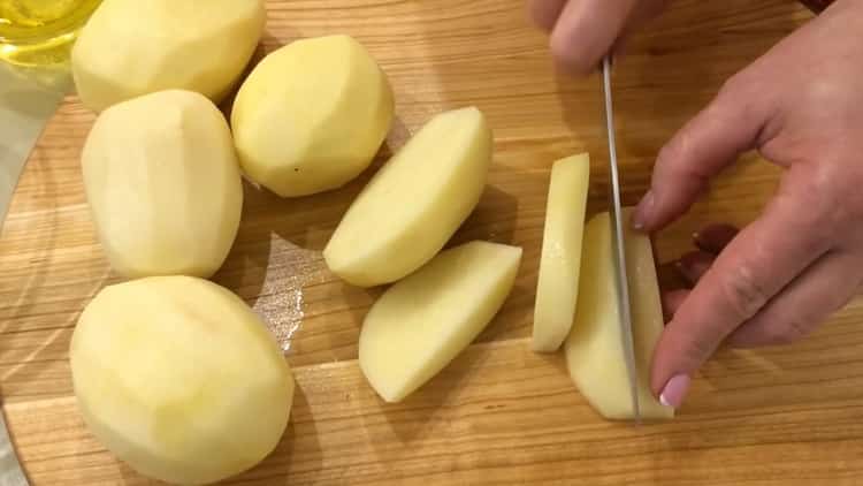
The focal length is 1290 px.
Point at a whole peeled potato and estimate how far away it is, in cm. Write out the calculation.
Location: (162, 184)
Opposite edges: (151, 95), (174, 272)
Size in pixels = √((174 − 151)² + (272 − 95)²) = 178 px
True size ≈ 6.8 cm
Depth = focal length × true size ÷ size in pixels = 1290 × 6.8 ÷ 178 = 49.3 cm
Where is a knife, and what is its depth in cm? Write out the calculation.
Location: (619, 240)
Opposite edges: (605, 57), (636, 419)
Size in pixels = √((636 − 605)² + (419 − 57)²) = 363 px
True size ≈ 13.6 cm
Depth = focal length × true size ÷ size in pixels = 1290 × 13.6 ÷ 363 = 48.3 cm
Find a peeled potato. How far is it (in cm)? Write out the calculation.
Location: (604, 324)
Opposite edges: (606, 213), (618, 418)
Size in pixels = √((618 − 606)² + (418 − 213)²) = 205 px
True size ≈ 7.8 cm
Depth = focal length × true size ÷ size in pixels = 1290 × 7.8 ÷ 205 = 49.1 cm
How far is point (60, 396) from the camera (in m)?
0.50
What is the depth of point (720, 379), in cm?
49.2
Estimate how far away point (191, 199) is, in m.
0.48
